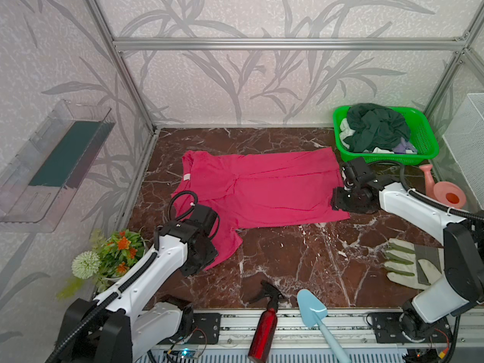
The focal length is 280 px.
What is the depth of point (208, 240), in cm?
78.2
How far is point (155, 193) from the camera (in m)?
1.028
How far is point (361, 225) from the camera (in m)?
0.952
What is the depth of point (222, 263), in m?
0.865
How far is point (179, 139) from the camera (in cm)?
120.3
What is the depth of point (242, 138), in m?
1.210
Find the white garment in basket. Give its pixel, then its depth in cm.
(346, 131), 118.6 cm
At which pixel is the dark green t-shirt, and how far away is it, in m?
(375, 125), 1.065 m
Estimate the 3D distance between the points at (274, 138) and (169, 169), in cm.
44.2
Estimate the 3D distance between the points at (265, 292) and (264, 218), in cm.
23.4
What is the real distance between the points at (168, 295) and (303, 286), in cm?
37.2
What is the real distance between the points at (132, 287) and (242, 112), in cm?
87.2
